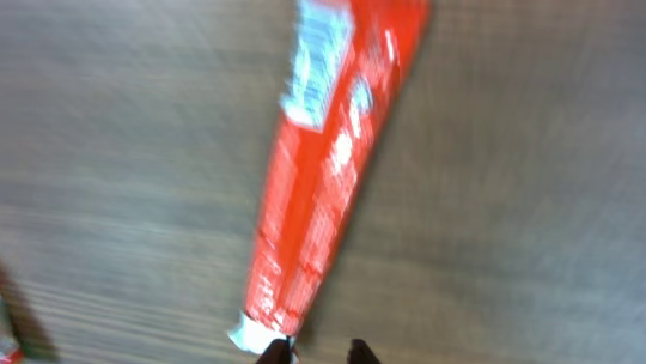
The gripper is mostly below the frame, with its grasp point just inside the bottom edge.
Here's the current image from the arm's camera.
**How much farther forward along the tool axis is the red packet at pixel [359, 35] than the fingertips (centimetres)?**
4.9cm

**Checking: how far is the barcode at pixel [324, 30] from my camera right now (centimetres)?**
11.1cm

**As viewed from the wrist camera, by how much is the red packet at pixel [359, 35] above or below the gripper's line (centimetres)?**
Up 7.2cm

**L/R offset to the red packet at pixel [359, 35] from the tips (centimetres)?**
Right 1.1cm

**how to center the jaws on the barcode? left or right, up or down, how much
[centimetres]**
Right 0.1cm and up 7.3cm

